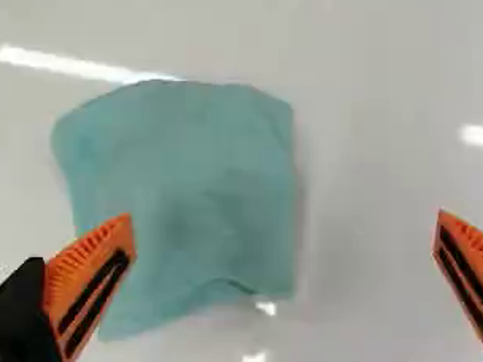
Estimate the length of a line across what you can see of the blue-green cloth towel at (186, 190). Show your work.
Real size ≈ 17.8 cm
Endpoints: (159, 79), (215, 303)
Apparent size = √((215 − 159)² + (303 − 79)²) = 231 px
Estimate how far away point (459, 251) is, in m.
0.154
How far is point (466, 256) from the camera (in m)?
0.149
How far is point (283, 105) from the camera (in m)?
0.315
